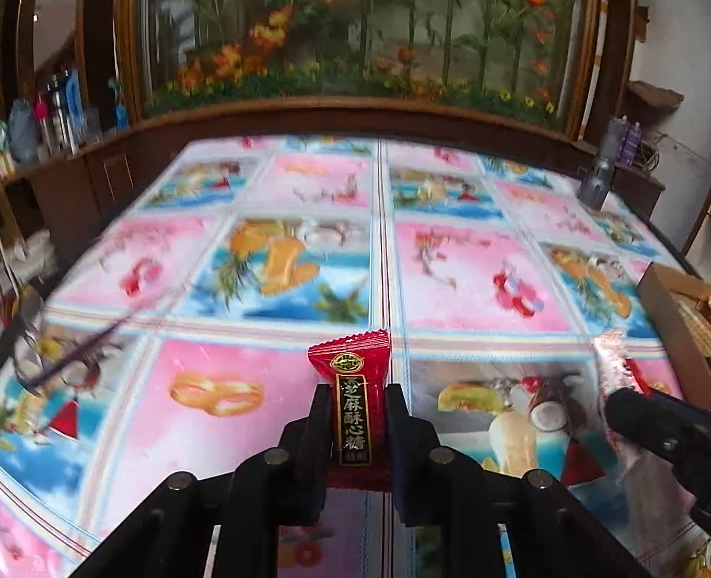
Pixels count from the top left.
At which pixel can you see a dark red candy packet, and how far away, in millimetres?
351,396, 114 millimeters
